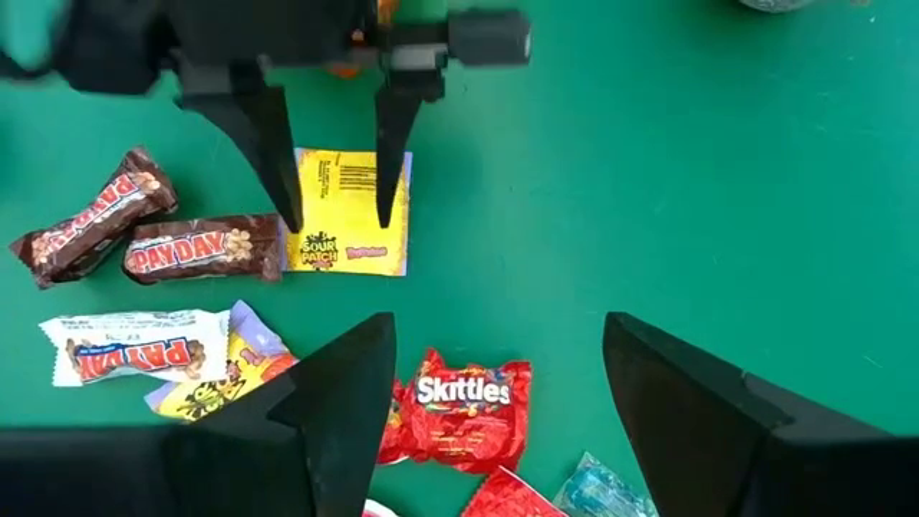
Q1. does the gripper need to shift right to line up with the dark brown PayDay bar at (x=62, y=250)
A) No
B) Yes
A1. A) No

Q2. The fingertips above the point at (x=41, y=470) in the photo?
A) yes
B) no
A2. A) yes

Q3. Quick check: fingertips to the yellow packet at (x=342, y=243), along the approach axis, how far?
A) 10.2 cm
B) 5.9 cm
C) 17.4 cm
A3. C) 17.4 cm

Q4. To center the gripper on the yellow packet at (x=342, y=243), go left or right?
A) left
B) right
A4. A) left

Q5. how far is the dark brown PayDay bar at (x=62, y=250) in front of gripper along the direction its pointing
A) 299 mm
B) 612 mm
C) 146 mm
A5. C) 146 mm

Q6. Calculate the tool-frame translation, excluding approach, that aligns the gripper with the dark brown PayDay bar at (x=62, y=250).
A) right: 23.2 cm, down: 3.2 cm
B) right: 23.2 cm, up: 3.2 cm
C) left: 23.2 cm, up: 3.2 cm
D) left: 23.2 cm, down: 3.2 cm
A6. D) left: 23.2 cm, down: 3.2 cm

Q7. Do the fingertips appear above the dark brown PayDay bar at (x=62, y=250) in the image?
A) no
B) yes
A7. A) no

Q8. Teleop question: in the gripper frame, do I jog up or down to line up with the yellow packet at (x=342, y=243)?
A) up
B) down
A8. B) down

